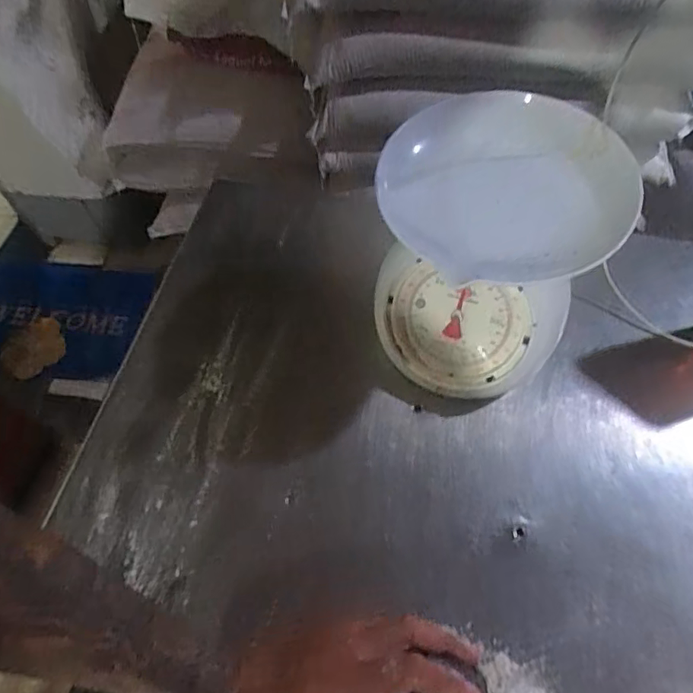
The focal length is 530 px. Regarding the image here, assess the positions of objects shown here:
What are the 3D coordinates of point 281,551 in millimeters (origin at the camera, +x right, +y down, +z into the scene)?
(-55, 175, 455)

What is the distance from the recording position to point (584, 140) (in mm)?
414

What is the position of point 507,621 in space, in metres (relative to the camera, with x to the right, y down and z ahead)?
(0.128, 0.218, 0.422)

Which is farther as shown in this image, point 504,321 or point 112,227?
point 112,227

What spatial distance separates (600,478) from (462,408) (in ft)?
0.437

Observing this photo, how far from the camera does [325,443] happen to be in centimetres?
49.9

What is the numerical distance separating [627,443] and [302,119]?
836 millimetres

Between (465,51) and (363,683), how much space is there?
923 millimetres

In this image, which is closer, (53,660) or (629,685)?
(53,660)

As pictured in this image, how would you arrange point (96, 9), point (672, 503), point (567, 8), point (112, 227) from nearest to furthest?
point (672, 503), point (567, 8), point (96, 9), point (112, 227)

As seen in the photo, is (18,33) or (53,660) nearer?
(53,660)

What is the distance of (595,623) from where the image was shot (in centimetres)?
41.7

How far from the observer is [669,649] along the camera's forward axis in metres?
0.404

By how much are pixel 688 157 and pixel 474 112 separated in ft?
3.204

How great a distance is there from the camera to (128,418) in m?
0.526

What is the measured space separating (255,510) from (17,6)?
4.302 feet

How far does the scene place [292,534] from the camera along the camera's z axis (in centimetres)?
46.0

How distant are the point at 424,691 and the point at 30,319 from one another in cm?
171.0

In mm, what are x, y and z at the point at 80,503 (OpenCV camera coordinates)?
(-243, 144, 487)

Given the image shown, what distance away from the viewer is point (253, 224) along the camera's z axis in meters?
0.675

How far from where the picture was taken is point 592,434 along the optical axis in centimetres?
48.6

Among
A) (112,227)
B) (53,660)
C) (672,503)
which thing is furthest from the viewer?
(112,227)

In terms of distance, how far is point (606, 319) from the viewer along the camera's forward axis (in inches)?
20.22
